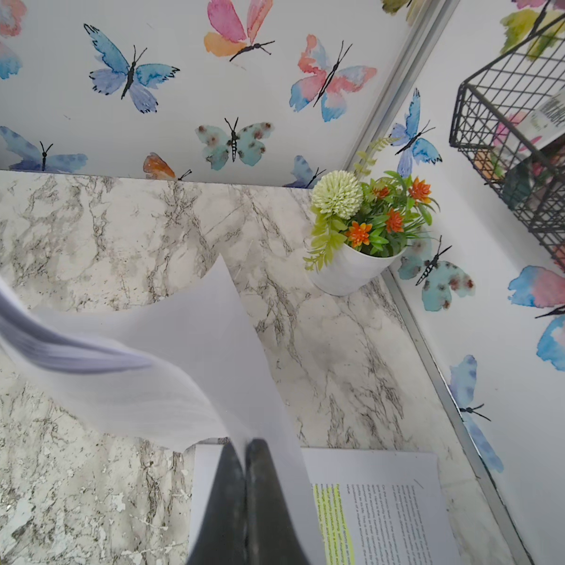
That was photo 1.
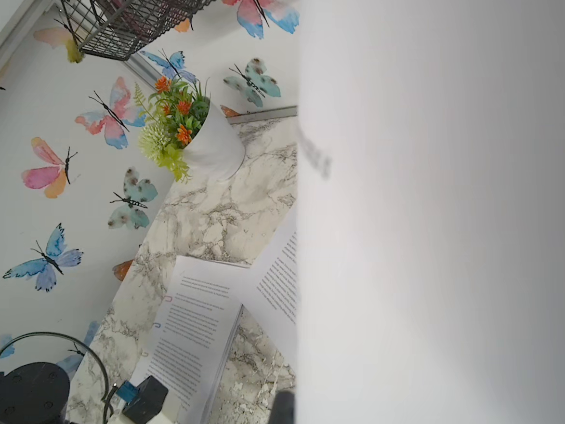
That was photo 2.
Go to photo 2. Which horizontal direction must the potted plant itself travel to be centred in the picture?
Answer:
Right
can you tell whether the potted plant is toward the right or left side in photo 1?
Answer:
Right
